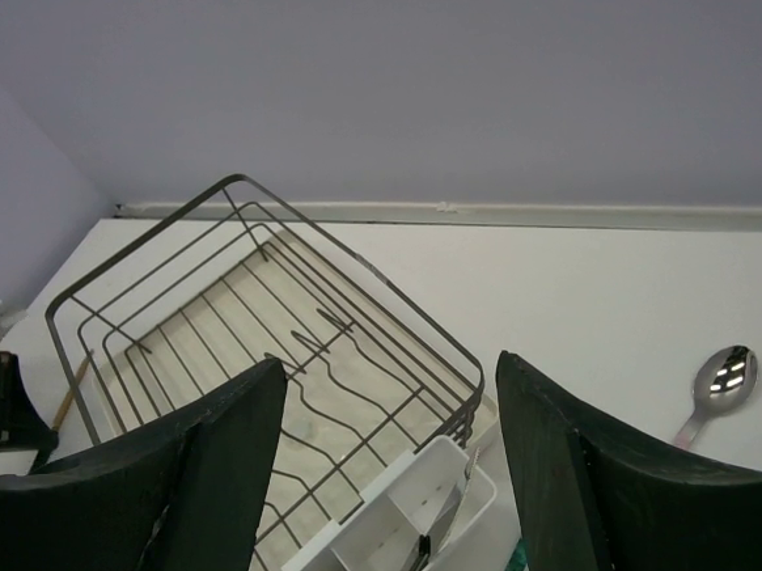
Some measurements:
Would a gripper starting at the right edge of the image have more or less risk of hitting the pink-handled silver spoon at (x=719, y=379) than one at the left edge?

more

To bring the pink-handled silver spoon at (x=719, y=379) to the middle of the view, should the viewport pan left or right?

right

